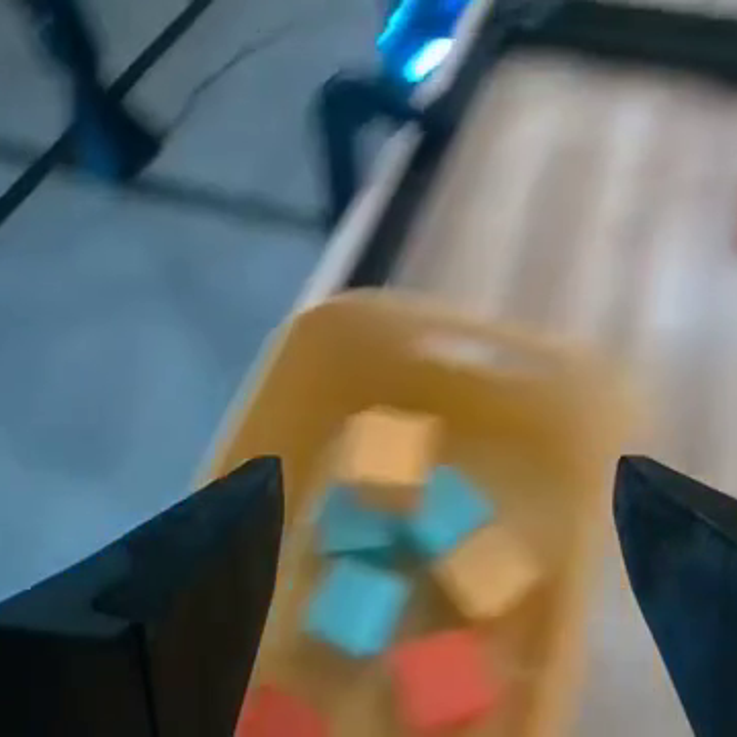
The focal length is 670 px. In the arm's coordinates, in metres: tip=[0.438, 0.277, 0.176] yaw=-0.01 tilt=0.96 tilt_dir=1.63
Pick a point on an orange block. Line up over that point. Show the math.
Orange block: pixel (488, 574)
Where the gripper would land: (466, 667)
Offset right in the picture ≈ 0.010 m
Offset up in the picture ≈ 0.032 m
Picture right, in the arm's axes = (cos(yaw), sin(yaw)) = (cos(-0.01), sin(-0.01)) = (1.000, -0.010)
Picture up, in the arm's axes = (-sin(yaw), cos(yaw)) = (0.010, 1.000)
Move = offset right * picture right + offset up * picture up = 0.010 * (1.000, -0.010) + 0.032 * (0.010, 1.000) = (0.010, 0.032) m
New position = tip + move = (0.438, 0.277) + (0.010, 0.032) = (0.448, 0.309) m
Distance to move = sqrt(0.010^2 + 0.032^2) = 0.034 m
Lined up before moving (within 0.02 m)? 0.034 >= 0.02, so no
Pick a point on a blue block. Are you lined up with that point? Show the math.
Blue block: pixel (357, 604)
Where the gripper would land: (466, 667)
Offset right in the picture ≈ -0.038 m
Offset up in the picture ≈ 0.022 m
Picture right, in the arm's axes = (cos(yaw), sin(yaw)) = (cos(-0.01), sin(-0.01)) = (1.000, -0.010)
Picture up, in the arm's axes = (-sin(yaw), cos(yaw)) = (0.010, 1.000)
Move = offset right * picture right + offset up * picture up = -0.038 * (1.000, -0.010) + 0.022 * (0.010, 1.000) = (-0.038, 0.022) m
New position = tip + move = (0.438, 0.277) + (-0.038, 0.022) = (0.400, 0.299) m
Distance to move = sqrt((-0.038)^2 + 0.022^2) = 0.044 m
Lined up (within 0.02 m)? 0.044 >= 0.02, so no
